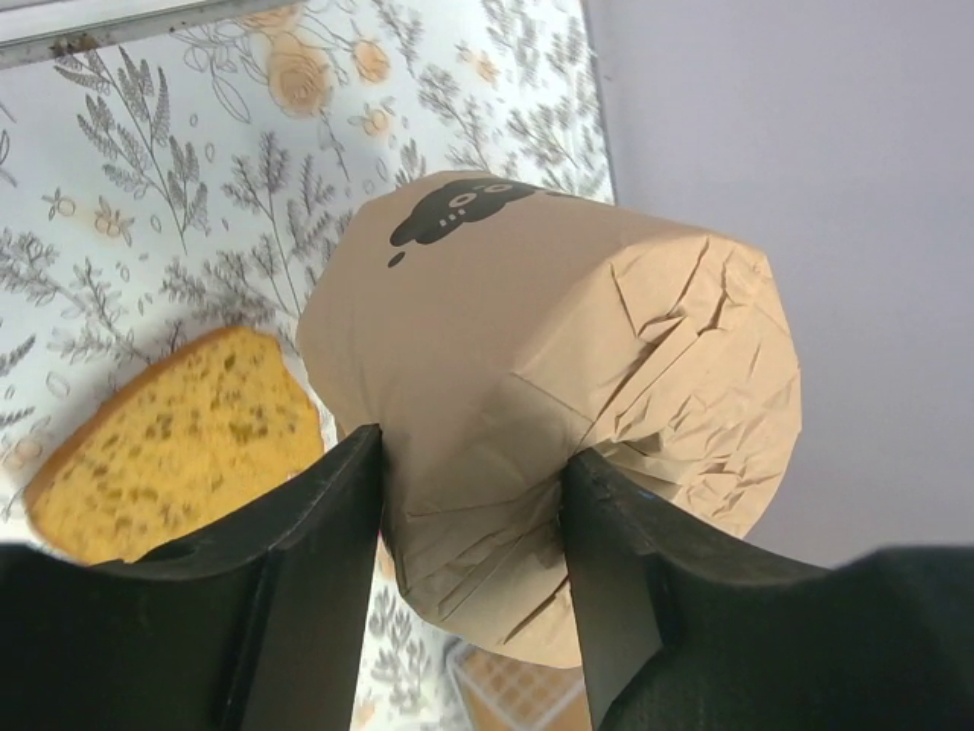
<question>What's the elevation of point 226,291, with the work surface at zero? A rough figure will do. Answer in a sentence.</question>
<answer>It's 0 mm up.</answer>
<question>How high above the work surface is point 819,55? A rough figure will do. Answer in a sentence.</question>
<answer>It's 124 mm up.</answer>
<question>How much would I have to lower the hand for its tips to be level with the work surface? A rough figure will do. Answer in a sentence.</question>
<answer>I'd estimate 164 mm.</answer>
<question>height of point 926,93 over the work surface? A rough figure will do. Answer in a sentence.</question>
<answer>It's 170 mm up.</answer>
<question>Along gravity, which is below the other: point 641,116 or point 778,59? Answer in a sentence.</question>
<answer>It's point 641,116.</answer>
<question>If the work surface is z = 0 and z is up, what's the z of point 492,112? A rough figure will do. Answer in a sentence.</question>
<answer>It's 0 mm up.</answer>
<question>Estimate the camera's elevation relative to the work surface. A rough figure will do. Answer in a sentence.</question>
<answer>It's 275 mm up.</answer>
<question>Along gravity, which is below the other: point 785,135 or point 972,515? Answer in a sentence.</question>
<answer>Point 785,135 is lower.</answer>
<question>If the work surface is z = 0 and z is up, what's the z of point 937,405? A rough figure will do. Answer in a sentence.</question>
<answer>Its height is 188 mm.</answer>
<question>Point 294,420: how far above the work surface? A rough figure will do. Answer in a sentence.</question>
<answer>It's 25 mm up.</answer>
